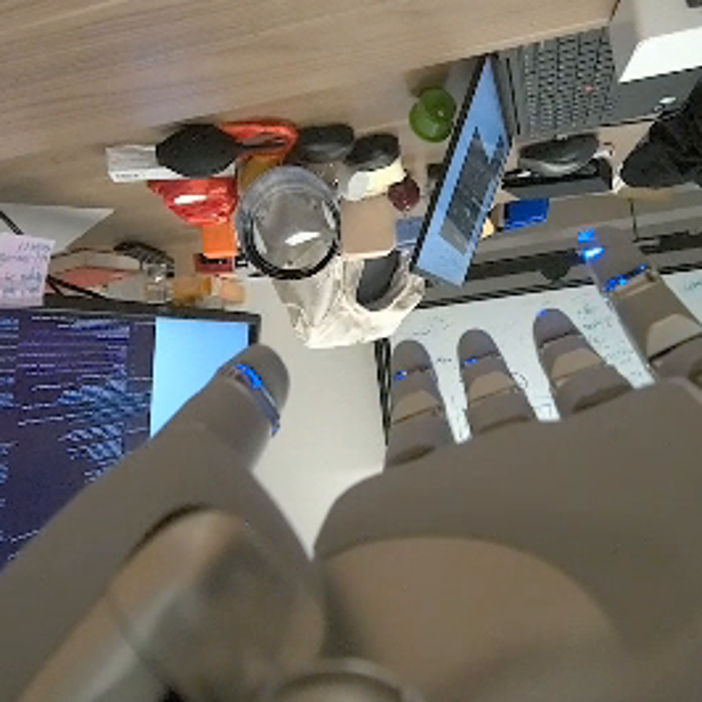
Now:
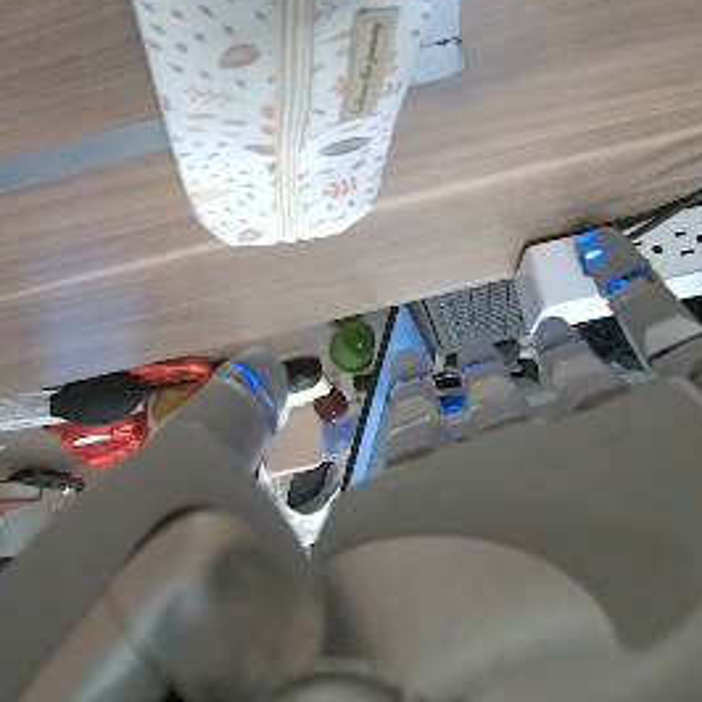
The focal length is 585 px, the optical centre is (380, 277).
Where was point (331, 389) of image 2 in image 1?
[405, 176]
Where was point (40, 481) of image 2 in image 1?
[140, 254]
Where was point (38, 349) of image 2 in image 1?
[152, 73]
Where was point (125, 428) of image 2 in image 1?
[219, 190]
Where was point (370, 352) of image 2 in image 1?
[450, 120]
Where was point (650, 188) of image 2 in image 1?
out of view
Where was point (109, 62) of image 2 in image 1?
out of view
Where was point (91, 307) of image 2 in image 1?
[203, 20]
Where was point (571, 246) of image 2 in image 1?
out of view
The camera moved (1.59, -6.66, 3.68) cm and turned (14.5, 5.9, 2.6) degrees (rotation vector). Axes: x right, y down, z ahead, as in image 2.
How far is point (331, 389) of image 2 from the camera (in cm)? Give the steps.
Same point in image 1: (405, 176)
Lens distortion: small, but non-square pixels can throw off triangulation
Estimated depth ≈ 88.5 cm
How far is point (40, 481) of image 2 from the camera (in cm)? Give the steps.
Same point in image 1: (140, 254)
Lens distortion: small, but non-square pixels can throw off triangulation
Estimated depth ≈ 106.9 cm
